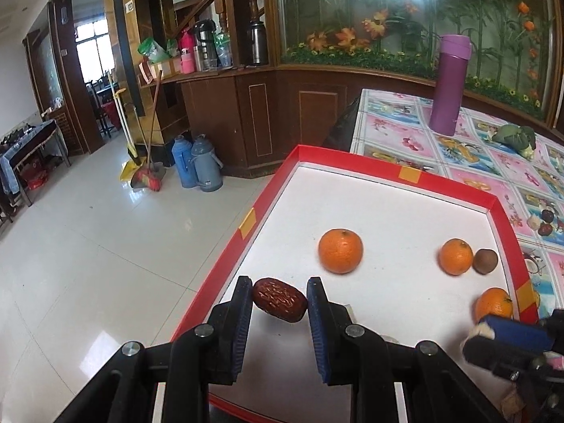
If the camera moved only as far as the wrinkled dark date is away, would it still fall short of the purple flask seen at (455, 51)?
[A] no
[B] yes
[B]
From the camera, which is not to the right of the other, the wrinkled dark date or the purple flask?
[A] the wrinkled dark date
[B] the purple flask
[A]
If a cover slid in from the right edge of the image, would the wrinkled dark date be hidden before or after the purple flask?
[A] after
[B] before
[A]
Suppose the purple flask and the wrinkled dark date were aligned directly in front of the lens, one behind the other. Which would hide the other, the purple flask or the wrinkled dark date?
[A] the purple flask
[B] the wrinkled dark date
[B]
